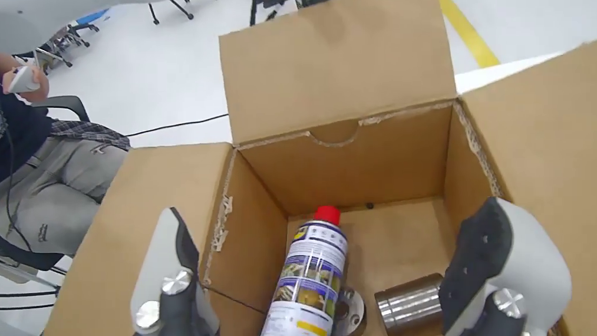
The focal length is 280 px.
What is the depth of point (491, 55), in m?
1.434
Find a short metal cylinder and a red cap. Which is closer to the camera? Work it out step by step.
Short metal cylinder: at (409, 306), depth ~ 26.7 cm
Red cap: at (327, 214), depth ~ 34.2 cm
Comparison: 26.7 < 34.2
Closer: short metal cylinder
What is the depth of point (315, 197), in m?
0.370
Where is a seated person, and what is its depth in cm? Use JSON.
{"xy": [13, 141], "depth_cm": 67.0}
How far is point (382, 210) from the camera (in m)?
0.383
